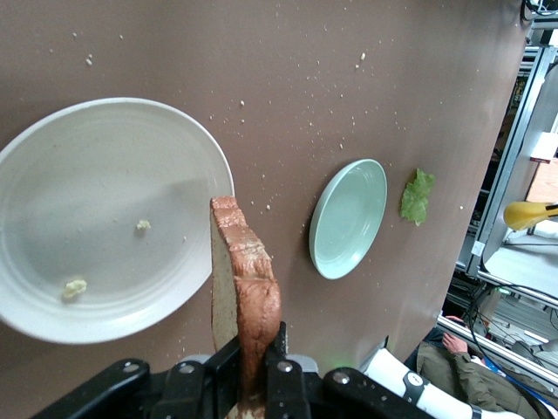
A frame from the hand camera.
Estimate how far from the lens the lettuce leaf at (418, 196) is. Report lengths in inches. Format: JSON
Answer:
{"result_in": 30.1}
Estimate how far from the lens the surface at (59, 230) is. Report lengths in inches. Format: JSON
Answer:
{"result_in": 9.6}
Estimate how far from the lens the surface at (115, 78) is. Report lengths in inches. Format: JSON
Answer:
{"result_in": 9.7}
